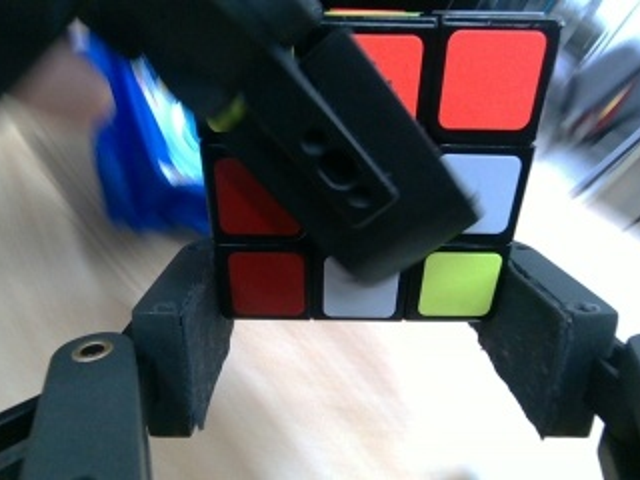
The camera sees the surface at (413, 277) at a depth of 87 millimetres.
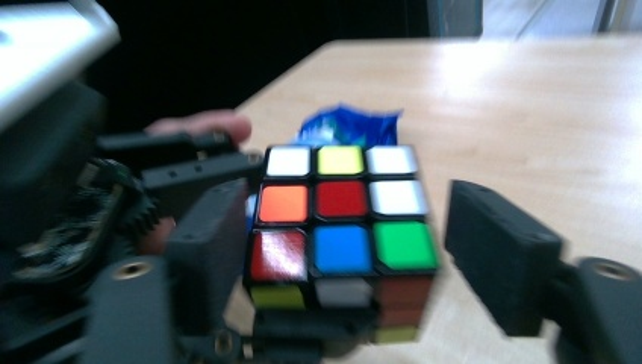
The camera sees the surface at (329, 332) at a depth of 98 millimetres.
